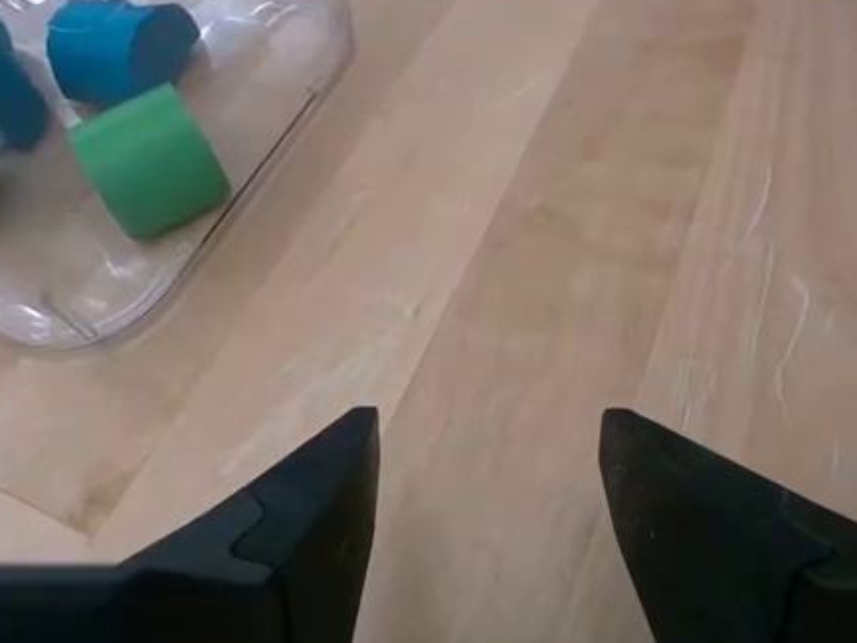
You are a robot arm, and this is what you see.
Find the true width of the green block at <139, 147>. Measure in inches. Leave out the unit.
1.1
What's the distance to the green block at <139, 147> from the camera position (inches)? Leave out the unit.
6.3
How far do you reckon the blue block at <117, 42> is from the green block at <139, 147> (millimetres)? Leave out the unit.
49
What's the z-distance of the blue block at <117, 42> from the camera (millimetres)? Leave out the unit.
185
